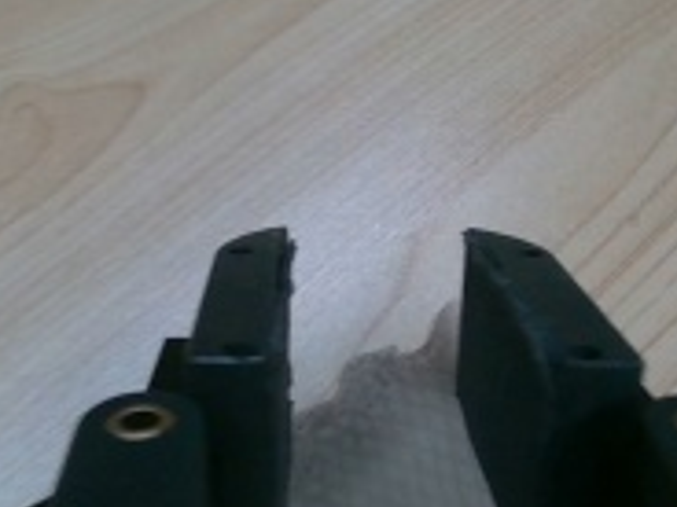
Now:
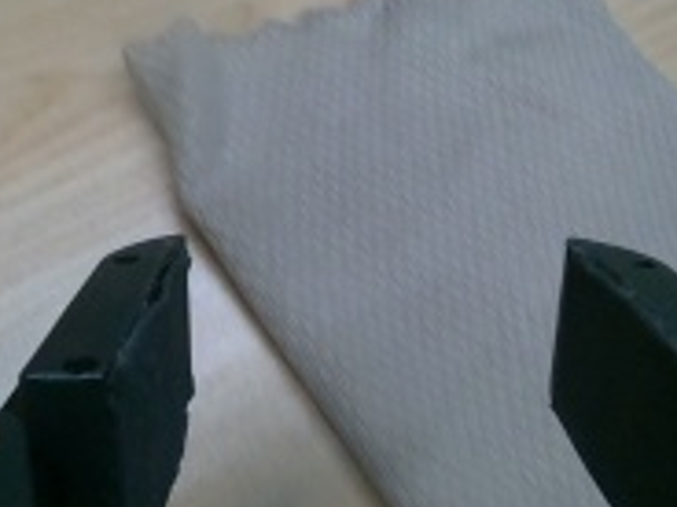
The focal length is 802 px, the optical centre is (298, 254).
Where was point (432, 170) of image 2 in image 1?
out of view
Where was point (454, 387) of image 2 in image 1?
out of view
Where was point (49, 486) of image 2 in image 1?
on the gripper
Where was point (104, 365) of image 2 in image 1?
on the gripper
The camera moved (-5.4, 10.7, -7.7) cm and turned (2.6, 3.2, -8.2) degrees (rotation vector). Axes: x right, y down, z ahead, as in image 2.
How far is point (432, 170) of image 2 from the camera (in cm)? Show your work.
In image 1: out of view, so can't triangulate
Depth by eye: about 17.4 cm
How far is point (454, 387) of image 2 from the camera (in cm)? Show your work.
In image 1: out of view, so can't triangulate
Depth by eye: about 14.9 cm
